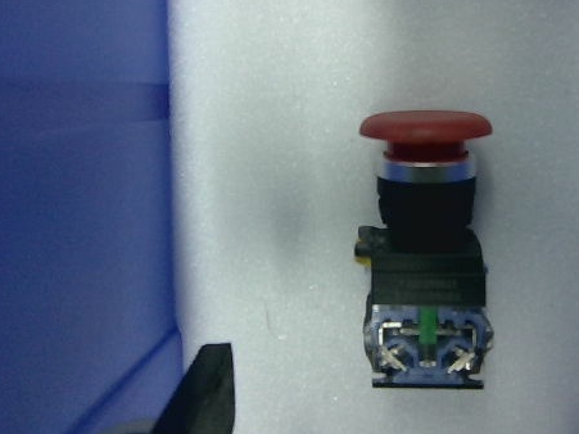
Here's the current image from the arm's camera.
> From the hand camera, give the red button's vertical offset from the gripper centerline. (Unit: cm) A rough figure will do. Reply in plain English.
Target offset 6 cm up.
